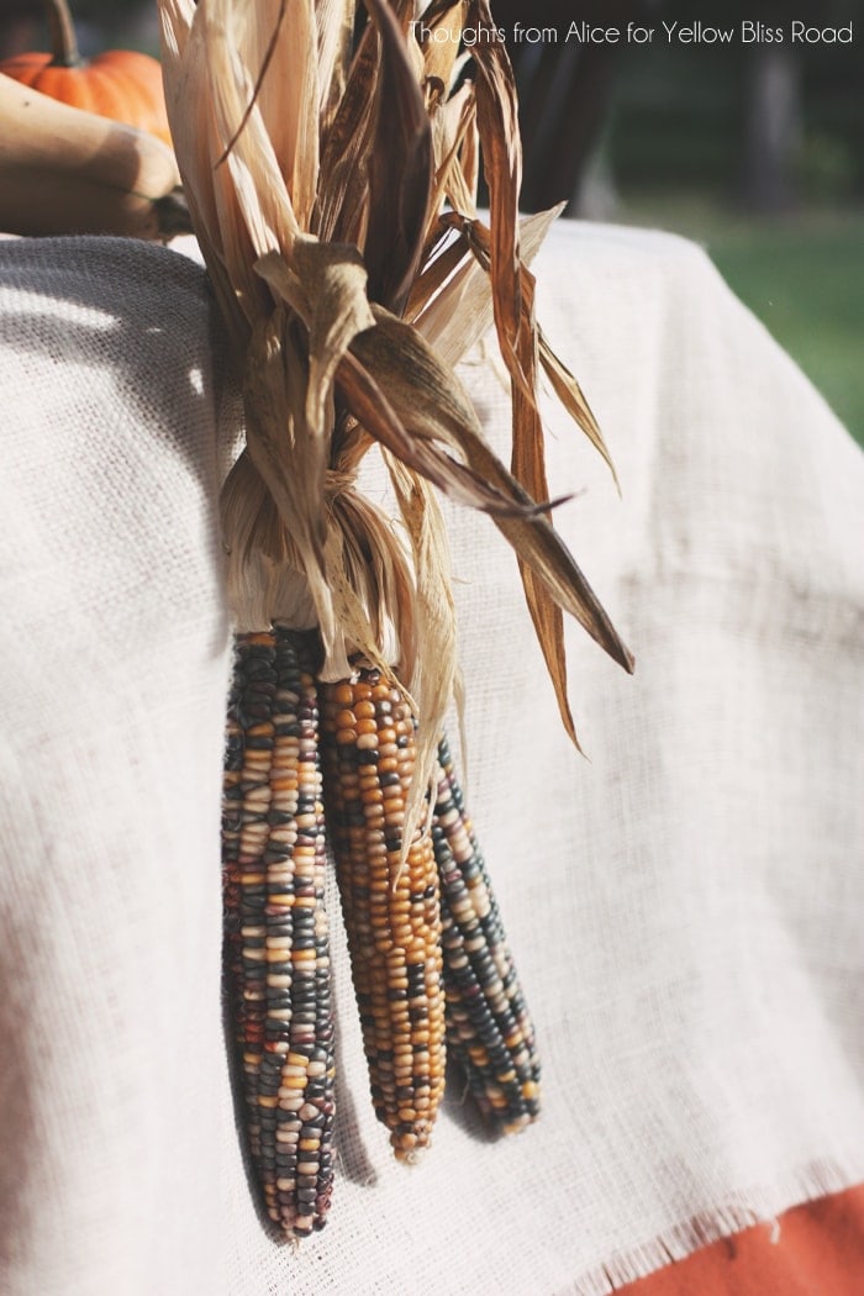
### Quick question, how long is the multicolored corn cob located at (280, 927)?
It comes to about 18.5 cm.

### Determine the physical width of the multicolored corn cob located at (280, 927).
The multicolored corn cob located at (280, 927): about 3.0 cm.

